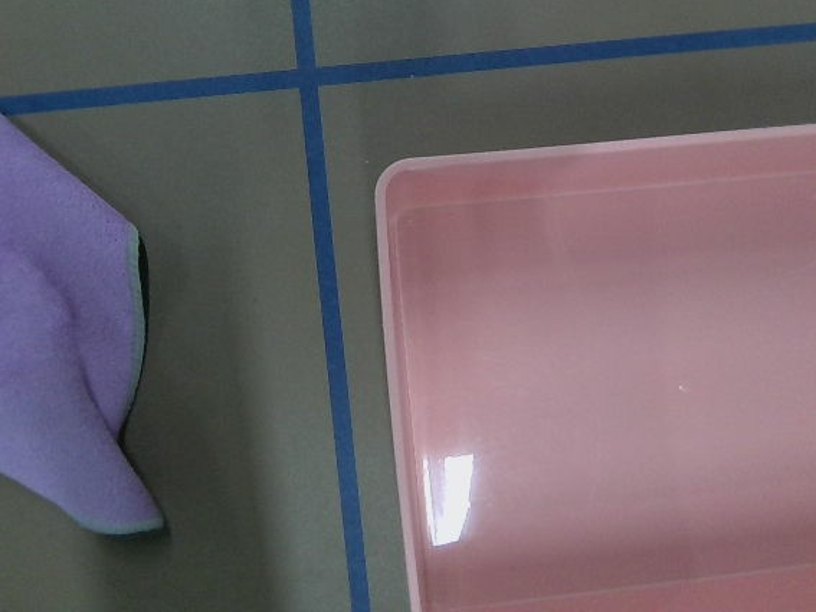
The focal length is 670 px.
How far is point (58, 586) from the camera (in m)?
0.357
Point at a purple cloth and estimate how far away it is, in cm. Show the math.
Position in the image: (38, 327)
Edges: (16, 128), (48, 498)
Span in pixels = √((48 - 16)² + (498 - 128)²) = 371 px
Actual span ≈ 19.2 cm
Depth = focal length × actual span / span in pixels = 670 × 19.2 / 371 = 34.7 cm
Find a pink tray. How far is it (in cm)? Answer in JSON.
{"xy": [619, 316], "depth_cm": 36.7}
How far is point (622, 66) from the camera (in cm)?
37.3
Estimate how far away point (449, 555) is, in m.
0.362
